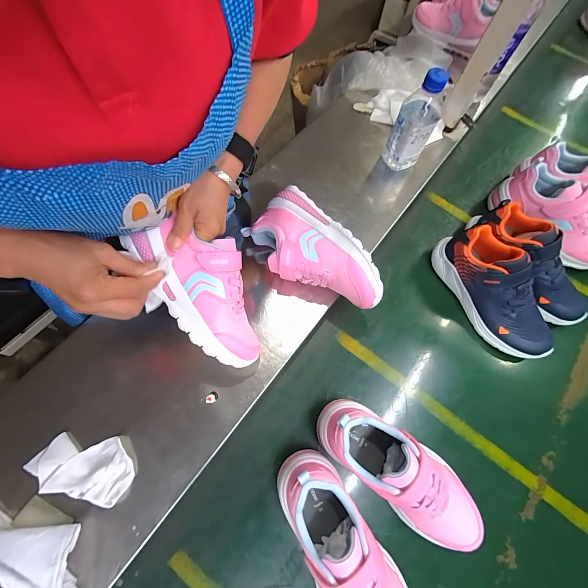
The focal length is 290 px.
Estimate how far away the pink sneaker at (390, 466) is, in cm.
35.5
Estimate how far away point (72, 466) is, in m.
0.343
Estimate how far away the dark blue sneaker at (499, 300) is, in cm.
45.9
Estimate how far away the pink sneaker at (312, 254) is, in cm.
41.8
